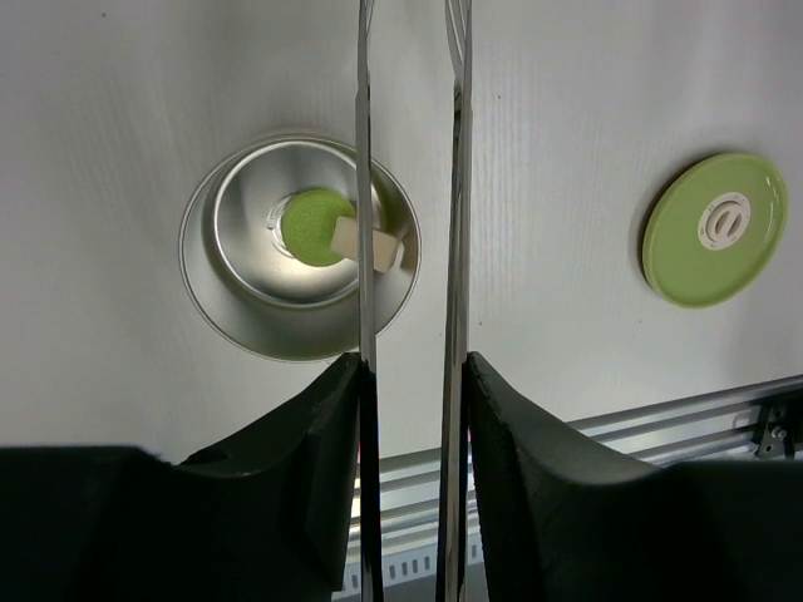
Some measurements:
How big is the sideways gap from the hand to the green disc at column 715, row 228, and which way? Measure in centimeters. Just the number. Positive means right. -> +22.2
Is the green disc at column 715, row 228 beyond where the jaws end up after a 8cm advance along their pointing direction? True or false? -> true
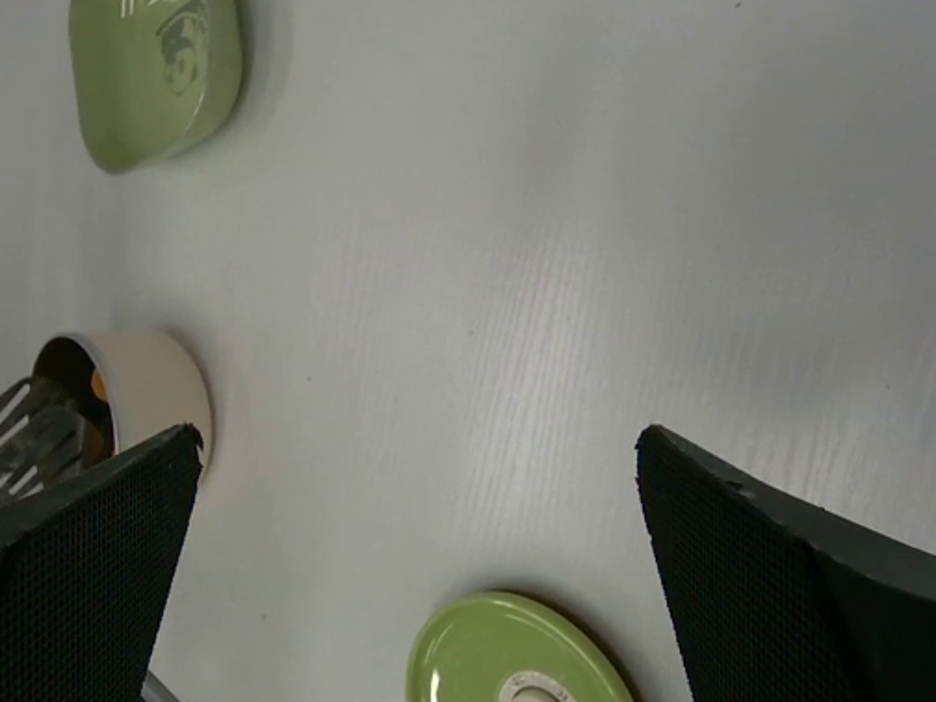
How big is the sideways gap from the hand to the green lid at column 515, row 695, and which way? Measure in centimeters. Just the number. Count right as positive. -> +3.9
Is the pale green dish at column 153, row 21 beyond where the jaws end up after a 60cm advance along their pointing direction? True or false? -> false
